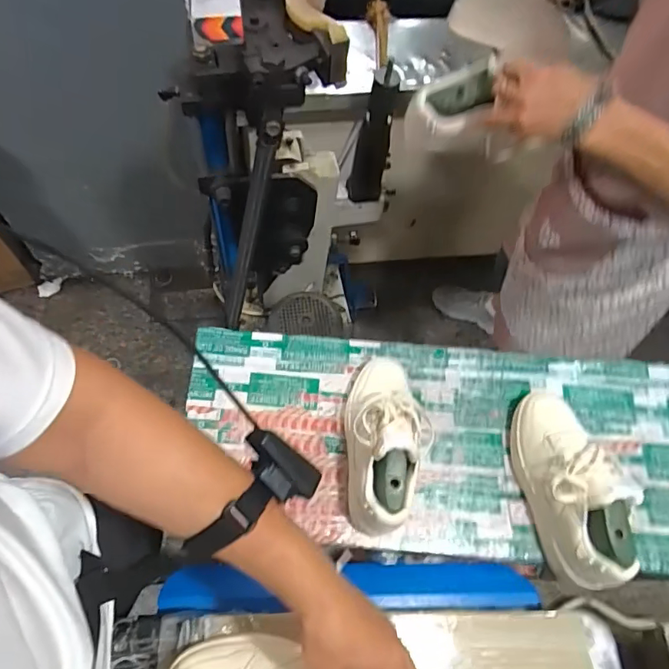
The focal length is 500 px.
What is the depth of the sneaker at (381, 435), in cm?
68.6
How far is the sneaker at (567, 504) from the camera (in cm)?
65.2
